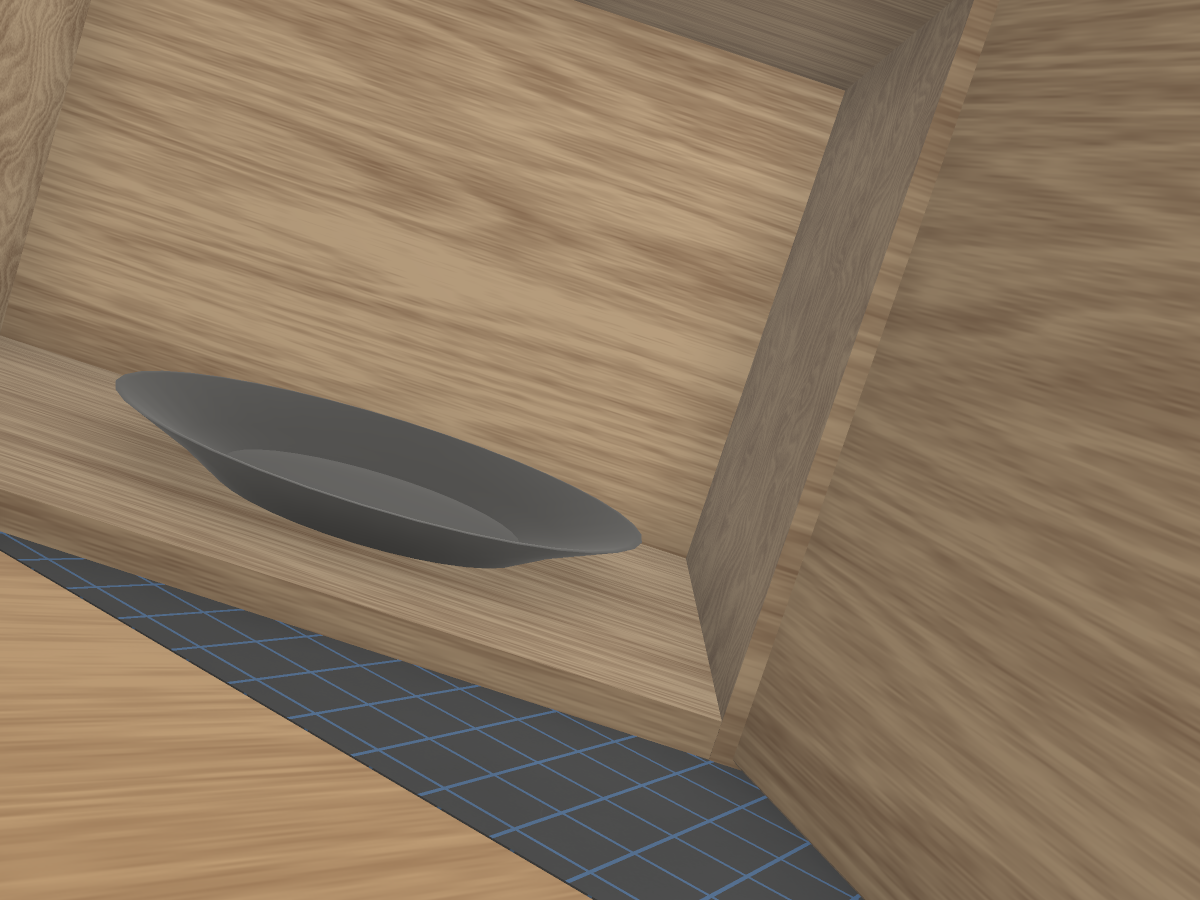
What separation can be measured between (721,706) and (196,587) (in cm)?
16.9

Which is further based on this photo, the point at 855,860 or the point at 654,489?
the point at 654,489

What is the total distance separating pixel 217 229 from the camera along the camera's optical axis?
2.250 feet

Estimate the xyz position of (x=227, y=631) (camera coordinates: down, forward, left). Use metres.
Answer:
(0.053, 0.418, 0.110)

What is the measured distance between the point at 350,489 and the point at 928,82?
0.921 feet

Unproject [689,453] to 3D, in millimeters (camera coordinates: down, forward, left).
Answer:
(2, 695, -44)

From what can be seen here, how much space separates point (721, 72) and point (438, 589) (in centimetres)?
31.2

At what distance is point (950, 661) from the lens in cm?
35.8

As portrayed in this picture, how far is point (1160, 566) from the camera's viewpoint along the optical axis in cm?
30.2

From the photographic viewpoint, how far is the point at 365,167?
2.234ft

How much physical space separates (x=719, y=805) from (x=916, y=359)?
14.0 centimetres

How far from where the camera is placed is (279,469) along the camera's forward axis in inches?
22.78

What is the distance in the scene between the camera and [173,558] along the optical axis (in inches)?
17.35

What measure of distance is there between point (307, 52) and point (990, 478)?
1.442 feet

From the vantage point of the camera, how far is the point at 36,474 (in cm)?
46.8

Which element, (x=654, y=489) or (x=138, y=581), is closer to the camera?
(x=138, y=581)

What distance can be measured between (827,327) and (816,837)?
7.09 inches

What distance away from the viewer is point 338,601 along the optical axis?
1.449 ft

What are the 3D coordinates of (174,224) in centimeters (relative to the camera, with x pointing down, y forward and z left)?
(-10.9, 68.6, 20.5)

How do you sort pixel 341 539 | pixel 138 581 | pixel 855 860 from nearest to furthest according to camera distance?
pixel 855 860 < pixel 138 581 < pixel 341 539

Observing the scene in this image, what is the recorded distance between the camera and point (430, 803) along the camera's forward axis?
0.344 m

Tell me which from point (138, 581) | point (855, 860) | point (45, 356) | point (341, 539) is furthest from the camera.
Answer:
point (45, 356)

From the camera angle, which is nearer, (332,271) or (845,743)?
(845,743)
